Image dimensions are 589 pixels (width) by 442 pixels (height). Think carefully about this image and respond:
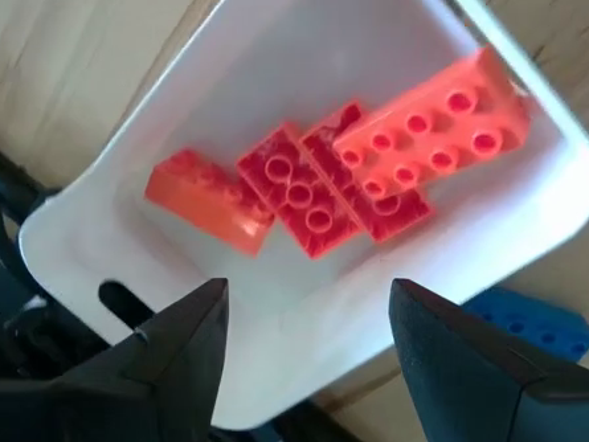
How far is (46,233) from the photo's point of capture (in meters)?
0.192

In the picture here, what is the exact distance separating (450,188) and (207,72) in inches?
5.32

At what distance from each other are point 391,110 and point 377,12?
63mm

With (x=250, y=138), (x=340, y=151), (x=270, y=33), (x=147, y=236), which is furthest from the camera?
(x=147, y=236)

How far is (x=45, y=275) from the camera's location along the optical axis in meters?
0.188

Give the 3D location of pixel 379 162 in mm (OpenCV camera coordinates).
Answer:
(33, -23, 172)

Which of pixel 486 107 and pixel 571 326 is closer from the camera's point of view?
pixel 486 107

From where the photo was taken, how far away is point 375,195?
0.180 m

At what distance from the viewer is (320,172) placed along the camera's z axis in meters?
0.201

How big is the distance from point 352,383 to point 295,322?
0.233 ft

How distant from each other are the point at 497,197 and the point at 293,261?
111 millimetres

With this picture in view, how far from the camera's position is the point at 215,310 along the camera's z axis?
0.086 m

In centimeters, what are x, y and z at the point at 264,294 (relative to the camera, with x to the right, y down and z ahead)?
(-1.9, 4.5, 26.1)

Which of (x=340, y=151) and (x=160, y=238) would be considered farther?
(x=160, y=238)

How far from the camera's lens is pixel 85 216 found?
222 millimetres

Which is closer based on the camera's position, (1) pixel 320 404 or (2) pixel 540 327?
(2) pixel 540 327

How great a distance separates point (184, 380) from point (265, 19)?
0.179 metres

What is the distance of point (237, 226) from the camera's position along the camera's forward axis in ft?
0.699

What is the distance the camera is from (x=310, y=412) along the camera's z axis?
11.15 inches

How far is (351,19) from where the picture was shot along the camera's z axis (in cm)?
19.5

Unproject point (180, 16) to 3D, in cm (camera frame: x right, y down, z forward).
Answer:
(-5.6, -10.0, 20.8)

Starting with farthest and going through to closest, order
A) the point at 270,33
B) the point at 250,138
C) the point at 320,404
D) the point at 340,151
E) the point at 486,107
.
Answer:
the point at 320,404 > the point at 250,138 > the point at 270,33 > the point at 340,151 > the point at 486,107

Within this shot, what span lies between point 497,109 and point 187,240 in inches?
6.97
